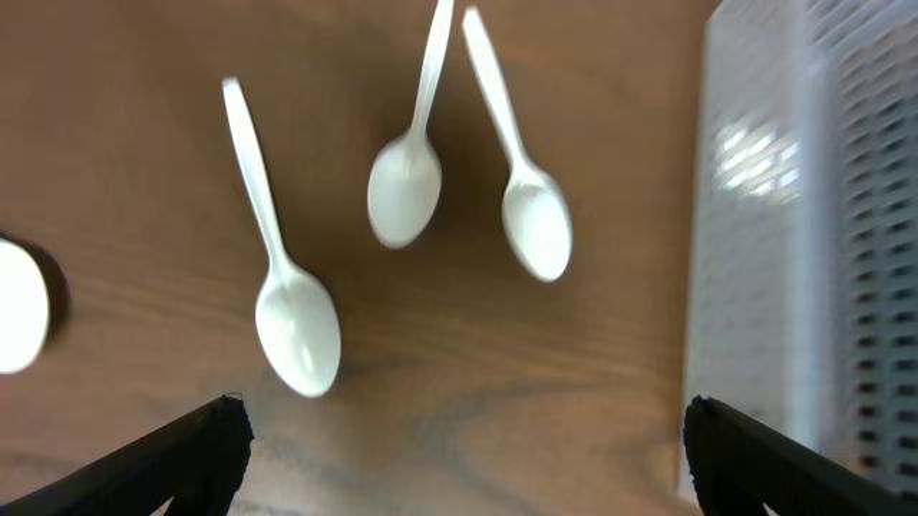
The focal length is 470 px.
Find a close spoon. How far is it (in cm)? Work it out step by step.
Pixel: (294, 308)
Endpoints: (235, 79), (315, 396)
Size in the image = √((315 - 235)² + (396 - 79)²) = 327 px
Physical size ≈ 17.3 cm
Depth = focal length × physical size / size in the image = 470 × 17.3 / 327 = 24.9 cm
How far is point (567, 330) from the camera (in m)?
0.26
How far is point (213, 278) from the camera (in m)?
0.23
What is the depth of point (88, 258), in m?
0.22
